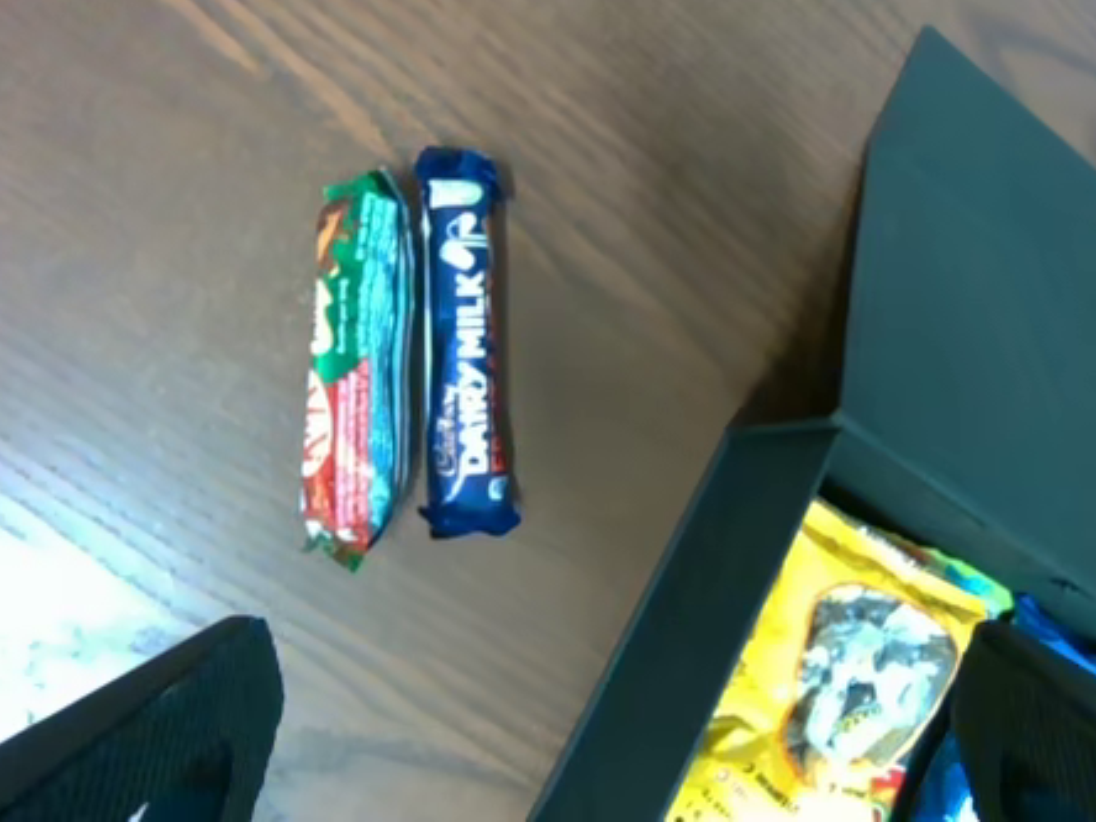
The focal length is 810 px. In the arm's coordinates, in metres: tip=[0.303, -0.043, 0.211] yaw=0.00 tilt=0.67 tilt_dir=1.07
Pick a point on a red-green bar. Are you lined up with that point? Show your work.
Red-green bar: at (351, 366)
Spot straight below the gripper: (398, 534)
Error right in the image ≈ -0.021 m
Error up in the image ≈ 0.059 m
Image right, in the arm's axes = (cos(yaw), sin(yaw)) = (cos(0.00), sin(0.00)) = (1.000, 0.000)
Image up, in the arm's axes = (-sin(yaw), cos(yaw)) = (0.000, 1.000)
Move = error right × image right + error up × image up = -0.021 × (1.000, 0.000) + 0.059 × (0.000, 1.000) = (-0.021, 0.059) m
Goal = tip + move = (0.303, -0.043) + (-0.021, 0.059) = (0.282, 0.016) m
Distance to move = √((-0.021)² + 0.059²) = 0.063 m
Lined up (within 0.02 m)? 0.063 ≥ 0.02, so no
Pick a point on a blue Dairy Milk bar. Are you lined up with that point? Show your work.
Blue Dairy Milk bar: at (462, 339)
Spot straight below the gripper: (398, 534)
Error right in the image ≈ 0.017 m
Error up in the image ≈ 0.072 m
Image right, in the arm's axes = (cos(yaw), sin(yaw)) = (cos(0.00), sin(0.00)) = (1.000, 0.000)
Image up, in the arm's axes = (-sin(yaw), cos(yaw)) = (0.000, 1.000)
Move = error right × image right + error up × image up = 0.017 × (1.000, 0.000) + 0.072 × (0.000, 1.000) = (0.017, 0.072) m
Goal = tip + move = (0.303, -0.043) + (0.017, 0.072) = (0.320, 0.029) m
Distance to move = √(0.017² + 0.072²) = 0.074 m
Lined up (within 0.02 m)? 0.074 ≥ 0.02, so no
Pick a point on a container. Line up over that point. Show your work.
Container: at (1000, 356)
Spot straight below the gripper: (398, 534)
Error right in the image ≈ 0.250 m
Error up in the image ≈ 0.076 m
Image right, in the arm's axes = (cos(yaw), sin(yaw)) = (cos(0.00), sin(0.00)) = (1.000, 0.000)
Image up, in the arm's axes = (-sin(yaw), cos(yaw)) = (0.000, 1.000)
Move = error right × image right + error up × image up = 0.250 × (1.000, 0.000) + 0.076 × (0.000, 1.000) = (0.250, 0.076) m
Goal = tip + move = (0.303, -0.043) + (0.250, 0.076) = (0.553, 0.033) m
Distance to move = √(0.250² + 0.076²) = 0.261 m
Lined up already (within 0.02 m)? 0.261 ≥ 0.02, so no
